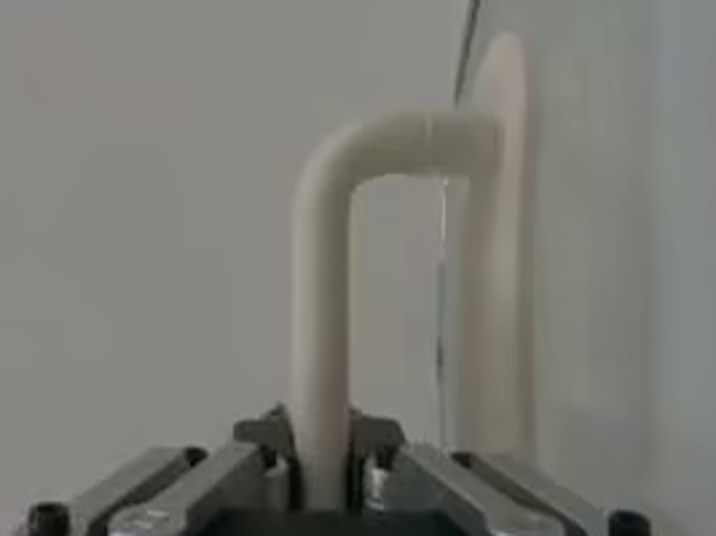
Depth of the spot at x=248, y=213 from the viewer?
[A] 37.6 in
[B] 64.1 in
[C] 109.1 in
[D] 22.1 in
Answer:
[D] 22.1 in
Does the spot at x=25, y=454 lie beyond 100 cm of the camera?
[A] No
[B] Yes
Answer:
[A] No
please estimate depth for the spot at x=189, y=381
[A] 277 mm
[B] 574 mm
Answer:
[B] 574 mm
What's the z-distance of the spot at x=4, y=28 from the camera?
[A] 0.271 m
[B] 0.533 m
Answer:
[B] 0.533 m
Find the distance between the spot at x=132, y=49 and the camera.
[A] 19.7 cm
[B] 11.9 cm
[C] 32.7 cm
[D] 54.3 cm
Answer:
[D] 54.3 cm
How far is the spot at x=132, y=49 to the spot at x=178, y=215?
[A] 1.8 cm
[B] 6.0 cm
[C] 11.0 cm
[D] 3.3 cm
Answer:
[C] 11.0 cm
